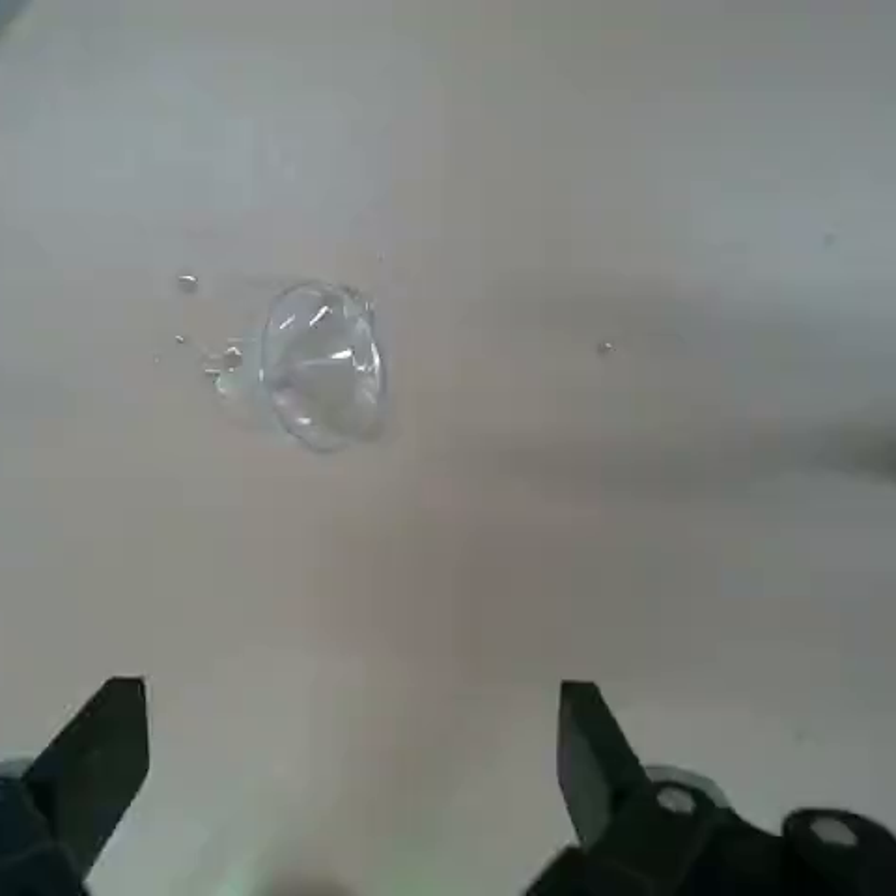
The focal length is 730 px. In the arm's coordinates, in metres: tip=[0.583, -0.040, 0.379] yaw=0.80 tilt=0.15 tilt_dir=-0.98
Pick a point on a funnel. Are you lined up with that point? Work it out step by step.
Funnel: pixel (322, 368)
Going straight down, the gripper lands at: (410, 381)
Gap right in the picture ≈ -0.064 m
Gap up in the picture ≈ 0.010 m
Picture right, in the arm's axes = (cos(yaw), sin(yaw)) = (cos(0.80), sin(0.80)) = (0.697, 0.717)
Picture up, in the arm's axes = (-sin(yaw), cos(yaw)) = (-0.717, 0.697)
Move = gap right × picture right + gap up × picture up = -0.064 × (0.697, 0.717) + 0.010 × (-0.717, 0.697) = (-0.052, -0.039) m
Target = tip + move = (0.583, -0.040) + (-0.052, -0.039) = (0.531, -0.079) m
Distance to move = √((-0.052)² + (-0.039)²) = 0.065 m
Lined up (within 0.02 m)? 0.065 ≥ 0.02, so no
